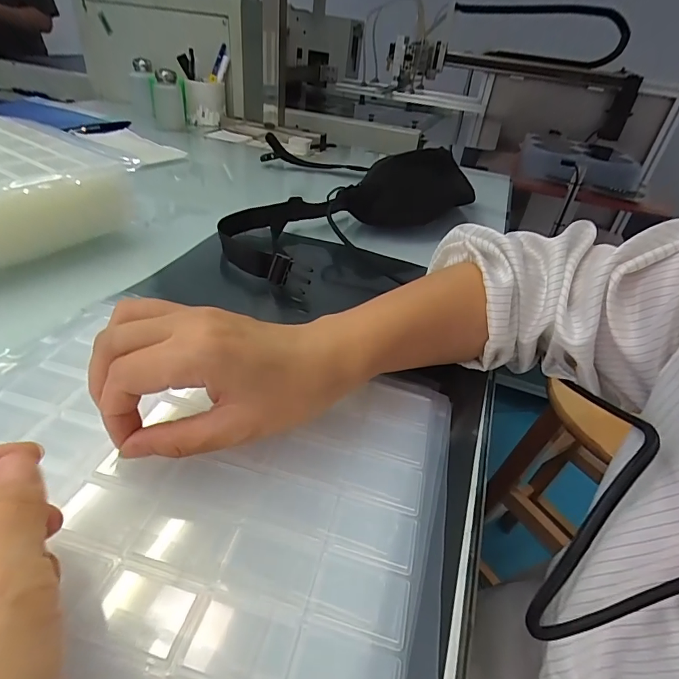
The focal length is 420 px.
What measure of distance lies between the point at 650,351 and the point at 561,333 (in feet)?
0.166

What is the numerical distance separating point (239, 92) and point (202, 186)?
0.894ft

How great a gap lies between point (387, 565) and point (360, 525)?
0.023 m

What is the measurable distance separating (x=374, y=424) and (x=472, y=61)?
186.5 cm

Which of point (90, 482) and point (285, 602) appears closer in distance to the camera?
point (285, 602)

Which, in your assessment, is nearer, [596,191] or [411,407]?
[411,407]

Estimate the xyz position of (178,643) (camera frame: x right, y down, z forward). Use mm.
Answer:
(-62, 116, 162)

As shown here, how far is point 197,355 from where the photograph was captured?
19.3cm

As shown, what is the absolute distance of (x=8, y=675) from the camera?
0.326 feet

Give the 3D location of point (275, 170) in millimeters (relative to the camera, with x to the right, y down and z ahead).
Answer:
(-121, -322, 805)

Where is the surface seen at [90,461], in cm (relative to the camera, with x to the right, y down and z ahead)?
(-13.1, 6.4, 22.2)

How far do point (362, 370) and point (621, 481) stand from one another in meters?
0.129

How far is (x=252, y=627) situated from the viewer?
0.555 ft

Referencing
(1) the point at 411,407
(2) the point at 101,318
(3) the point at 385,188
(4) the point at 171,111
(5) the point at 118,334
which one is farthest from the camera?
(4) the point at 171,111

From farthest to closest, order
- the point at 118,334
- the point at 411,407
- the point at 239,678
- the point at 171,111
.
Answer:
the point at 171,111, the point at 411,407, the point at 118,334, the point at 239,678

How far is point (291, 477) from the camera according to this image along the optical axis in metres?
0.225

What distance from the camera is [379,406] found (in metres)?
0.277

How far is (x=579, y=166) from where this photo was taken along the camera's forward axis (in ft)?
3.467

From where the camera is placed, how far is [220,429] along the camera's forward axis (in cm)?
21.2

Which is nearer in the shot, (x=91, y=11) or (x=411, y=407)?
(x=411, y=407)

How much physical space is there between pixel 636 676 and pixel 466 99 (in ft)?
5.580

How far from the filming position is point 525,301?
0.305 metres

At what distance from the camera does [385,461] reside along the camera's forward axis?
244mm
